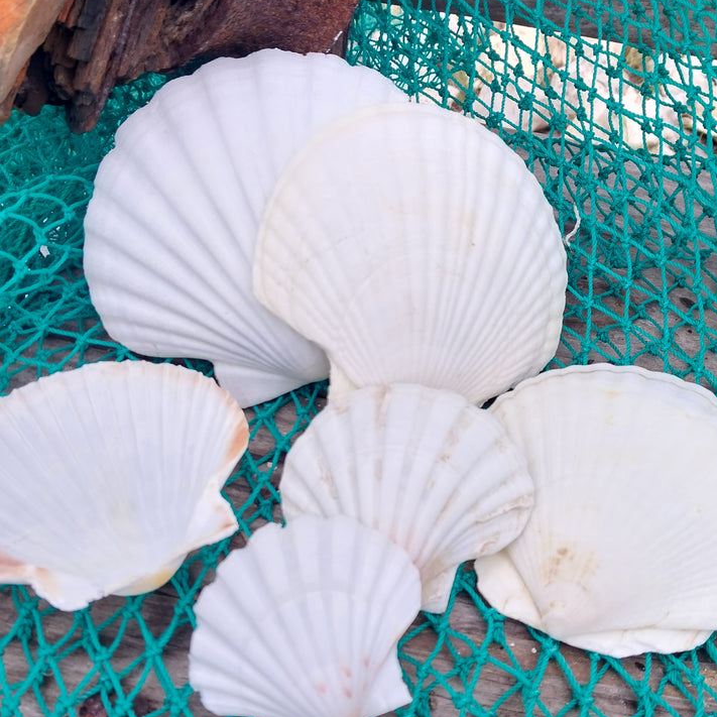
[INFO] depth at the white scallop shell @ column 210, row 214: 39.3 centimetres
